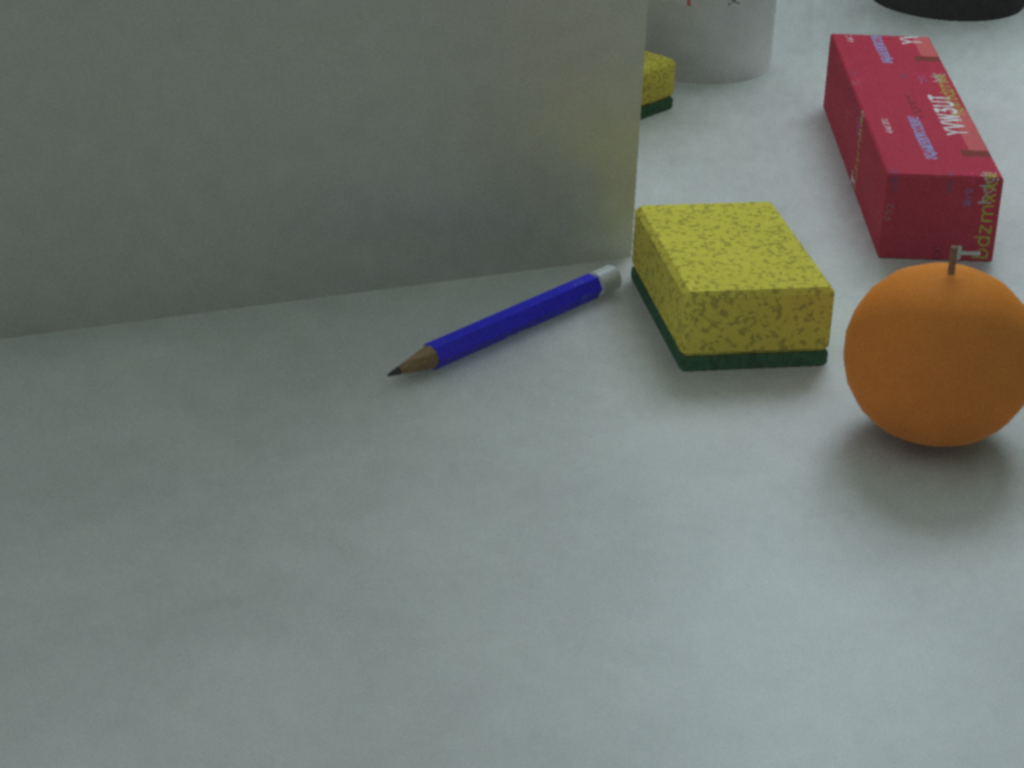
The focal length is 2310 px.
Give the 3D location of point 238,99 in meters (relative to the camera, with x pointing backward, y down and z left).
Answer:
(-0.861, -0.106, 0.102)

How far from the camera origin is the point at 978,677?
2.244ft

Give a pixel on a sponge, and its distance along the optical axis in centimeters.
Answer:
(731, 286), 85.5 centimeters

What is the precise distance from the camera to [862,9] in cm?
128.6

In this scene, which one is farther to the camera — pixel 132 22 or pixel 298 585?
pixel 132 22

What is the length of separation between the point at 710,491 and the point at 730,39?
429mm

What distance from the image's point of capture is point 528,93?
2.977 feet

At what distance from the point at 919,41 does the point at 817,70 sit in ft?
0.278

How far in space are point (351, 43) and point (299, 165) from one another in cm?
5.1

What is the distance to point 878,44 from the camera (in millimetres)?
1106

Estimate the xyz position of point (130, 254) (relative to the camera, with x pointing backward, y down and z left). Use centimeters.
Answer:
(-87.2, -4.9, 14.4)

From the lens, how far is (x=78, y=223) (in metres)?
0.858

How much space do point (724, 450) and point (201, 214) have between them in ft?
0.729

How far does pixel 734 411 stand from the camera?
0.835 meters

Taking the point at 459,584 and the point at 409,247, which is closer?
the point at 459,584

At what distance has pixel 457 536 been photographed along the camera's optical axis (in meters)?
0.747

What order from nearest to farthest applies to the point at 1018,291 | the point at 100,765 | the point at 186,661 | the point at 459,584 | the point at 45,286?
the point at 100,765, the point at 186,661, the point at 459,584, the point at 45,286, the point at 1018,291

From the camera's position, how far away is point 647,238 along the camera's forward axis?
90.5cm

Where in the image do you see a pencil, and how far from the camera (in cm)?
[511,321], 87.8 cm
